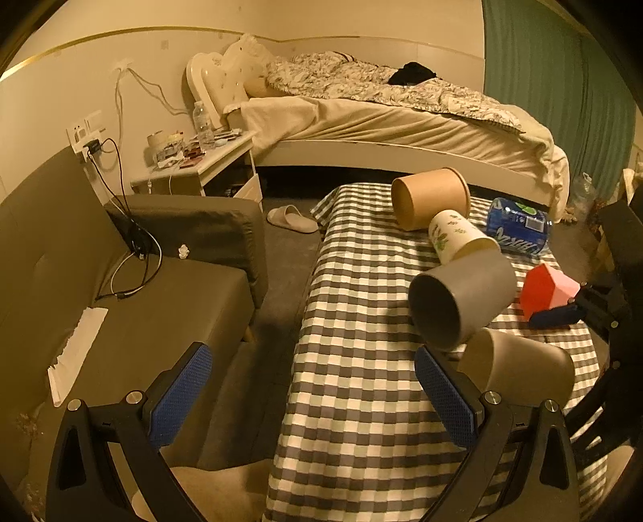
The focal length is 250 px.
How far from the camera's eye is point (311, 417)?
170 mm

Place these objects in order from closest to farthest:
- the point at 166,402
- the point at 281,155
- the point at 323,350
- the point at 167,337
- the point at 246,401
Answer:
1. the point at 166,402
2. the point at 323,350
3. the point at 167,337
4. the point at 246,401
5. the point at 281,155

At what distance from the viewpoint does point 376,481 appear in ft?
0.424

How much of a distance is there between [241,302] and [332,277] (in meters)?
0.402

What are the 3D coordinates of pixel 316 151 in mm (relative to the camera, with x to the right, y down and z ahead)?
(17, -597, 1095)

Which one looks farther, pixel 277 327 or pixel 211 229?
pixel 277 327

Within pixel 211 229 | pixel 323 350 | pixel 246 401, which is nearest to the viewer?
pixel 323 350

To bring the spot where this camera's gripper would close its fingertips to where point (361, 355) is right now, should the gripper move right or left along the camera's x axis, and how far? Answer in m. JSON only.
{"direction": "right", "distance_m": 0.043}

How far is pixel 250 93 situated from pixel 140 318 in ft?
4.650

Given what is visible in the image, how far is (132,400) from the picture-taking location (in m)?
0.060

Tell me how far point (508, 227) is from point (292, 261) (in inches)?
33.41

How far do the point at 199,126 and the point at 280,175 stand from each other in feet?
2.519

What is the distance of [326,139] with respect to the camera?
1.050 metres

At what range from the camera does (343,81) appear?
1101 millimetres

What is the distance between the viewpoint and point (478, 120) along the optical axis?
0.787 m

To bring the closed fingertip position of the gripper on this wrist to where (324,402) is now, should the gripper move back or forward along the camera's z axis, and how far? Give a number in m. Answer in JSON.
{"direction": "forward", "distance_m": 0.048}

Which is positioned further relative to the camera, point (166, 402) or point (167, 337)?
point (167, 337)

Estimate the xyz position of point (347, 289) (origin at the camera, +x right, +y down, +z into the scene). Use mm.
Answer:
(36, 15, 257)

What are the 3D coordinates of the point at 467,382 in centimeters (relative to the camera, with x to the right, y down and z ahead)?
(5.9, 4.0, 7.3)

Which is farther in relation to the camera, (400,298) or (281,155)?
(281,155)

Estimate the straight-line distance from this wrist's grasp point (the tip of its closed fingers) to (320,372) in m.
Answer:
0.082

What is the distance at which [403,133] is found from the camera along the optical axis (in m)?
0.949

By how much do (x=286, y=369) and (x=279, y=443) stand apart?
22.45 inches

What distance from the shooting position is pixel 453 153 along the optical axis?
0.937 metres

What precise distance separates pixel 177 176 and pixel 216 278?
1.431 feet

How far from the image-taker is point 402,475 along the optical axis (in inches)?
5.10

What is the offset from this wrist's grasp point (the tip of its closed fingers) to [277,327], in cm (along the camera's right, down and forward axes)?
(-11.8, 14.1, 67.9)
